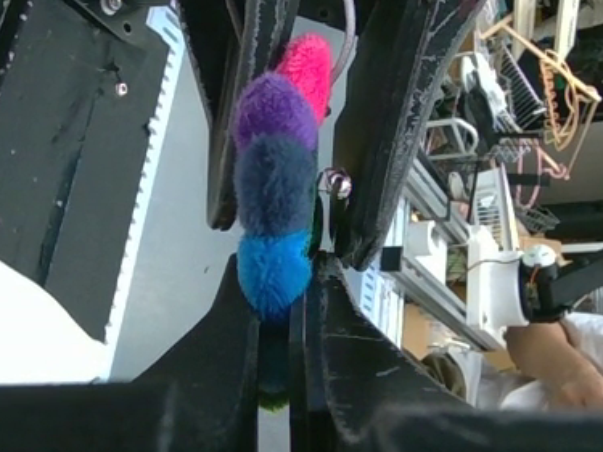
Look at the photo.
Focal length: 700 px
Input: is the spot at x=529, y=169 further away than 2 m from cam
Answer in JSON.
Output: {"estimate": true}
